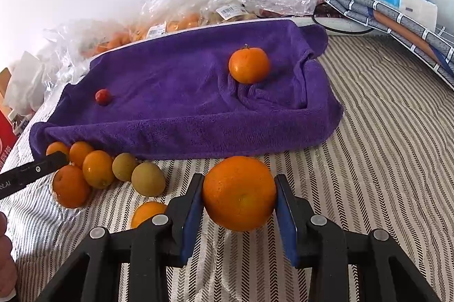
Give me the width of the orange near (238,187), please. About 0.037 metres.
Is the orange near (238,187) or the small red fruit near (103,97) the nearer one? The orange is nearer.
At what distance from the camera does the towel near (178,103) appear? 0.223 metres or so.
